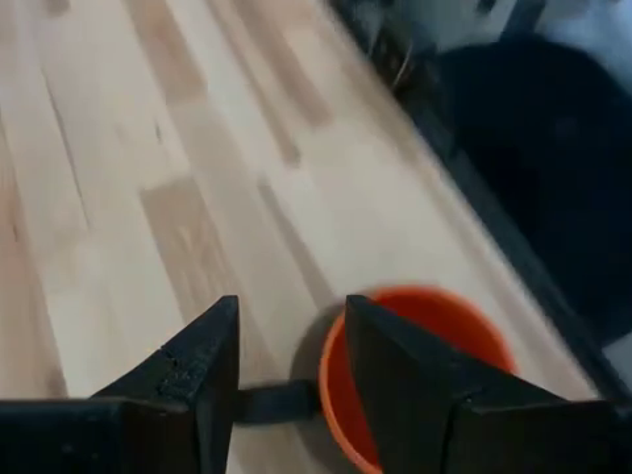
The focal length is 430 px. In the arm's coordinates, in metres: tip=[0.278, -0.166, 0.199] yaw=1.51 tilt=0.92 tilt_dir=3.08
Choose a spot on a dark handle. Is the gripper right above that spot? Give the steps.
Dark handle: at (273, 400)
Going straight down, the gripper lands at: (270, 433)
Offset right in the picture ≈ 0.002 m
Offset up in the picture ≈ 0.019 m
Picture right, in the arm's axes = (cos(yaw), sin(yaw)) = (cos(1.51), sin(1.51)) = (0.061, 0.998)
Picture up, in the arm's axes = (-sin(yaw), cos(yaw)) = (-0.998, 0.061)
Move = offset right * picture right + offset up * picture up = 0.002 * (0.061, 0.998) + 0.019 * (-0.998, 0.061) = (-0.019, 0.003) m
Goal = tip + move = (0.278, -0.166) + (-0.019, 0.003) = (0.259, -0.163) m
Length of the move = sqrt((-0.019)^2 + 0.003^2) = 0.019 m
Lined up (within 0.02 m)? 0.019 < 0.02, so yes
